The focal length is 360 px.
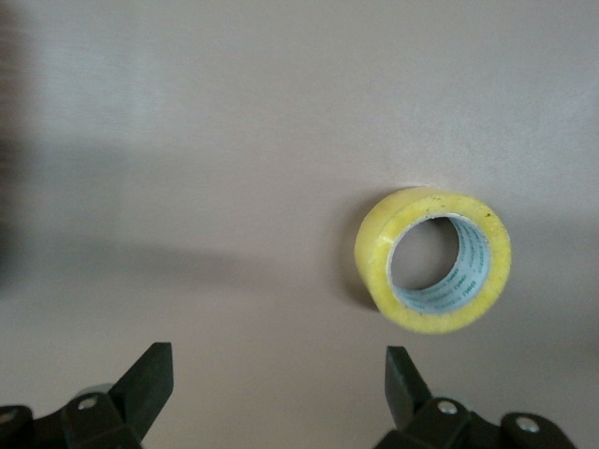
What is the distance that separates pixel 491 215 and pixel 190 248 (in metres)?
0.238

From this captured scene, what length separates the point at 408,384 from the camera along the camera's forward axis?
11.8cm

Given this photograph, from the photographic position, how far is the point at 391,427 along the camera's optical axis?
13.75 inches

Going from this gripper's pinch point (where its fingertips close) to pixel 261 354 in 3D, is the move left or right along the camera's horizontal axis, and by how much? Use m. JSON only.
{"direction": "left", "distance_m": 0.027}

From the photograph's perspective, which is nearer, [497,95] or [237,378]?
[497,95]

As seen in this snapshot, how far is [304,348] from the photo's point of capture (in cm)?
32.9

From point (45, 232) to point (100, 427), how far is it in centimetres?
26.2

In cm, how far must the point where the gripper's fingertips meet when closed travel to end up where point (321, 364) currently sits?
18.2

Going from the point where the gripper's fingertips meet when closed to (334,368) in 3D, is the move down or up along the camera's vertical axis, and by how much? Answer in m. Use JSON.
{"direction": "down", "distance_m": 0.067}

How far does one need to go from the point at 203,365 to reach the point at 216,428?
67 millimetres

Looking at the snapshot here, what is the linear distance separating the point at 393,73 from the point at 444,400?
251 millimetres

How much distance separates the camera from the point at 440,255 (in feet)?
1.044

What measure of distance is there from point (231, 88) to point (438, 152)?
0.176 m

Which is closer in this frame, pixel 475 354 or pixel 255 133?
pixel 255 133

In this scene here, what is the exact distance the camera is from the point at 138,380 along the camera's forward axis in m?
0.121

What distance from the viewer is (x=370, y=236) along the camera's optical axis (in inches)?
11.02

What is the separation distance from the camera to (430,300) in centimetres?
30.1

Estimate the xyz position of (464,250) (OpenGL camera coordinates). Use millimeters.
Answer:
(138, -18, -307)

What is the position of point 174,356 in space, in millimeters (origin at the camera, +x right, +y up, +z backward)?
(-115, -115, -324)

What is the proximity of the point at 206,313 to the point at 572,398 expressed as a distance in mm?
363

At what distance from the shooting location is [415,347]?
0.335m

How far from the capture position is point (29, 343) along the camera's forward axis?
316 millimetres

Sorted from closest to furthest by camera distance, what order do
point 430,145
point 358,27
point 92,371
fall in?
point 358,27, point 430,145, point 92,371

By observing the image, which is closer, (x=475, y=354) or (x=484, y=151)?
(x=484, y=151)

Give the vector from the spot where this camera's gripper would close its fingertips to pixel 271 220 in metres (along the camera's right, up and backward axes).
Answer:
(-0.015, 0.069, -0.140)

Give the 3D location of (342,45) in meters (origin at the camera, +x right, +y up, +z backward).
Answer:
(0.031, 0.142, -0.280)

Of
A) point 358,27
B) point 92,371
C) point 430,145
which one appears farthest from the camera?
point 92,371
